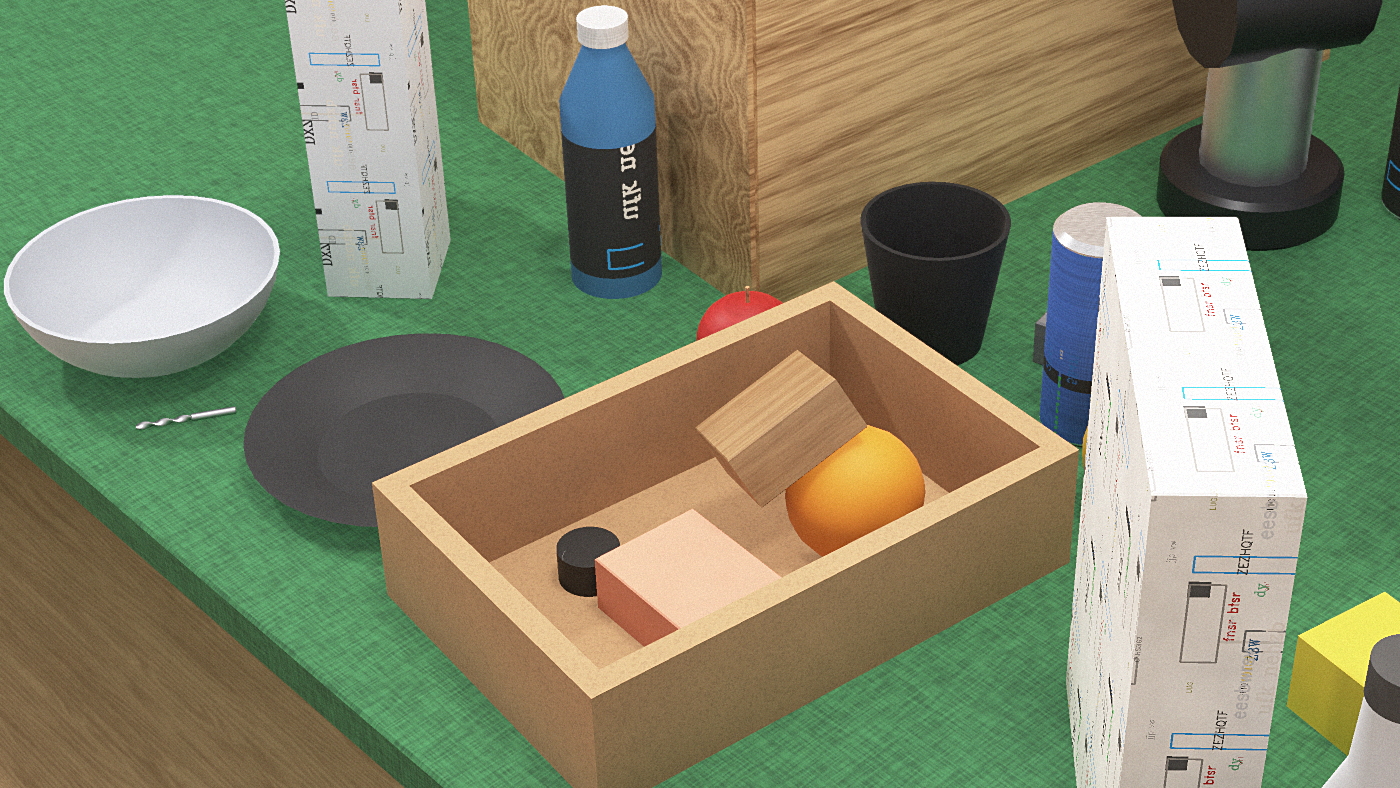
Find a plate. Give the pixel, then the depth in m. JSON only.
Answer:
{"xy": [383, 416], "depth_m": 1.351}

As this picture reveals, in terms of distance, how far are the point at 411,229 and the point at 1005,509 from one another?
1.454 ft

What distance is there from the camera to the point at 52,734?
6.707 feet

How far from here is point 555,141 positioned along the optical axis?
5.108 feet

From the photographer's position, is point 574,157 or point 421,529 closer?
point 421,529

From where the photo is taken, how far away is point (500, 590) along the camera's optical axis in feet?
3.656

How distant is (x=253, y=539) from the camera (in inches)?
49.97

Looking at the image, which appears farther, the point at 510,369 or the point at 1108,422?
the point at 510,369

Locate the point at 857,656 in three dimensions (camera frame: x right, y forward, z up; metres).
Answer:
(0.078, 1.160, -0.130)

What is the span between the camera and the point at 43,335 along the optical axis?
1345 mm

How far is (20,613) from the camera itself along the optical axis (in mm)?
2176

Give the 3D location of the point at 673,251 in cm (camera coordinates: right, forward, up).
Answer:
(-1.7, 148.3, 9.1)

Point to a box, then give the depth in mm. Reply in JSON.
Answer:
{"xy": [1181, 517], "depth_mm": 852}

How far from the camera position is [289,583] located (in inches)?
48.76

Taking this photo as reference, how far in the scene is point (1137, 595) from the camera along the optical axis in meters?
0.884

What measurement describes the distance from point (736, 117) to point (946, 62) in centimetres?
15.2

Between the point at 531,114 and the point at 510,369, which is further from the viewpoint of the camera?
the point at 531,114

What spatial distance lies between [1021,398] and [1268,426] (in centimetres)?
47.8

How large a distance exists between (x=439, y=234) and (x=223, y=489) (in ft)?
0.818
